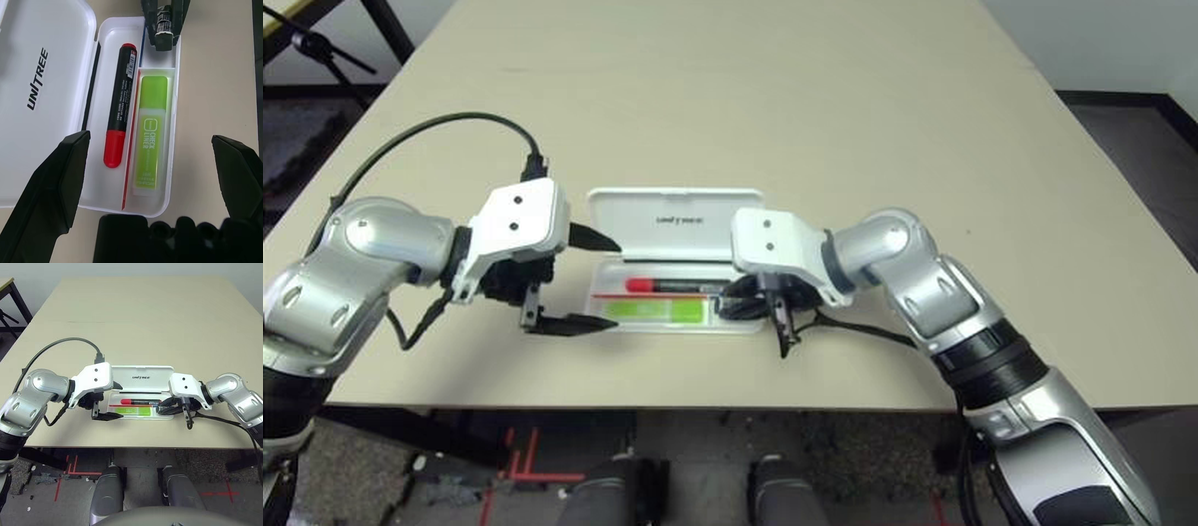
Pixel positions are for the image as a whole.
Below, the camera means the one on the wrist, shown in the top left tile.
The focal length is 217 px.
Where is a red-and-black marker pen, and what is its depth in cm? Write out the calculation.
Position in the image: (119, 106)
Edges: (111, 168), (128, 43)
Apparent size = √((128 - 111)² + (168 - 43)²) = 126 px
True size ≈ 12.5 cm
Depth = focal length × true size / apparent size = 217 × 12.5 / 126 = 21.5 cm
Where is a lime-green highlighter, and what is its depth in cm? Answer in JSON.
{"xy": [150, 135], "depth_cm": 19.1}
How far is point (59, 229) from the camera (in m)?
0.086
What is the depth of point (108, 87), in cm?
22.1
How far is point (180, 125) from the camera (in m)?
0.204
